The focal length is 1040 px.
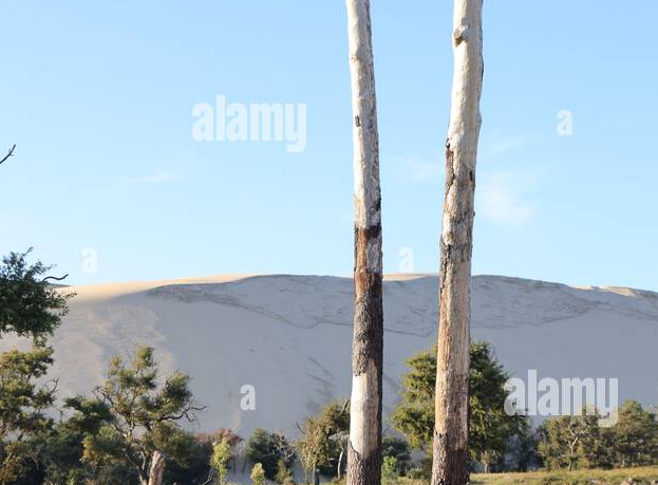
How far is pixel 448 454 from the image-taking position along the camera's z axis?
12.0m

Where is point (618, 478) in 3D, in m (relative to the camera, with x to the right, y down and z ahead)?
(10.40, 8.46, 39.12)

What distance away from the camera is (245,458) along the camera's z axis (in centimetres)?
5218

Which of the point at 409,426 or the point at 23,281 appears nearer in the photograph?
the point at 23,281

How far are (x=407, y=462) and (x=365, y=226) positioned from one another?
3656 centimetres

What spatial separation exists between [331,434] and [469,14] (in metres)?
24.1

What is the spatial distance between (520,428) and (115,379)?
16.5 metres

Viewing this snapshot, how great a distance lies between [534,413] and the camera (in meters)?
78.0

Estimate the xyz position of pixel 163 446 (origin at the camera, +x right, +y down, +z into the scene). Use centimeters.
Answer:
(-624, 763, 3916)

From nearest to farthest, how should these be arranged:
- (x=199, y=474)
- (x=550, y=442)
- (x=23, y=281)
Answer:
1. (x=23, y=281)
2. (x=199, y=474)
3. (x=550, y=442)

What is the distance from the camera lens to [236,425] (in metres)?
80.0

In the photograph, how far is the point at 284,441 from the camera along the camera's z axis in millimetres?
46889

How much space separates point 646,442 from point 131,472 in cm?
2423

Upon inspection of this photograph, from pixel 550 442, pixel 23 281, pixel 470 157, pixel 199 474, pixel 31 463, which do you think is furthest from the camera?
pixel 550 442

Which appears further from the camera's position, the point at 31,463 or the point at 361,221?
the point at 31,463

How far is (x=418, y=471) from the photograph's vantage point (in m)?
44.6

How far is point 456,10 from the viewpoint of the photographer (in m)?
12.7

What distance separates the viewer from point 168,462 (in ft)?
138

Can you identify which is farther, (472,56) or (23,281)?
(23,281)

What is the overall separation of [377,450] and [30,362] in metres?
25.8

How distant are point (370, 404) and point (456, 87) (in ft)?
12.9

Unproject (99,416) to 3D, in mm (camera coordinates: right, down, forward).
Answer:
(-8692, 6591, 39283)

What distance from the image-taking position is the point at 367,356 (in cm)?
1266
